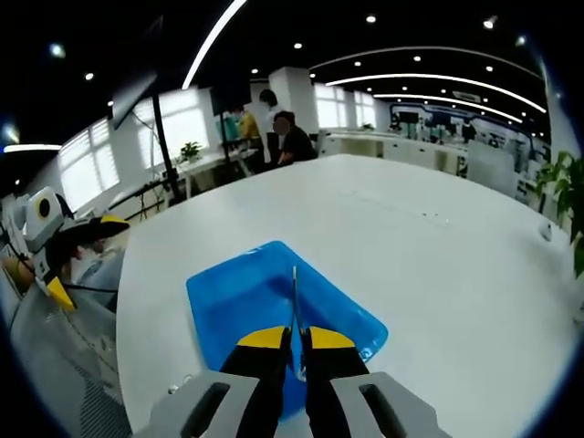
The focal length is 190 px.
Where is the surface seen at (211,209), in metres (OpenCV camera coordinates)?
(-0.240, -0.071, 0.513)

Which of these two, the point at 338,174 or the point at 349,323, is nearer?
the point at 349,323

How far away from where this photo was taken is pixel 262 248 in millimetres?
223

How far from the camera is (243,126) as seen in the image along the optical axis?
205.5 centimetres

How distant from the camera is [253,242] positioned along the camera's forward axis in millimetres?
336

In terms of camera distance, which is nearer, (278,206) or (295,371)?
(295,371)

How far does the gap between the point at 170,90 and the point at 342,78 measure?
431.3 cm

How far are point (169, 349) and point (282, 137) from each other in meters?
2.26

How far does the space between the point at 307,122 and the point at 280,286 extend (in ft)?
13.81

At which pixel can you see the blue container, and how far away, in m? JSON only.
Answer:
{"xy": [273, 309], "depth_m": 0.204}

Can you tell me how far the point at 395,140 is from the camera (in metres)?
2.08

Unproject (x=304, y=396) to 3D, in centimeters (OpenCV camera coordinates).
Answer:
(0.8, 13.3, 11.6)

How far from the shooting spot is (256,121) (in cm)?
231.3

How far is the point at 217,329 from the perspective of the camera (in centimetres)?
17.8

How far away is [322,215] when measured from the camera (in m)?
0.40

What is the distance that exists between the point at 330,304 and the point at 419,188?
528 millimetres

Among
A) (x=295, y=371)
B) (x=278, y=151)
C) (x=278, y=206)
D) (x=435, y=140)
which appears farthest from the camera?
(x=435, y=140)

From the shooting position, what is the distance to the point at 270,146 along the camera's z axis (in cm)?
236.5
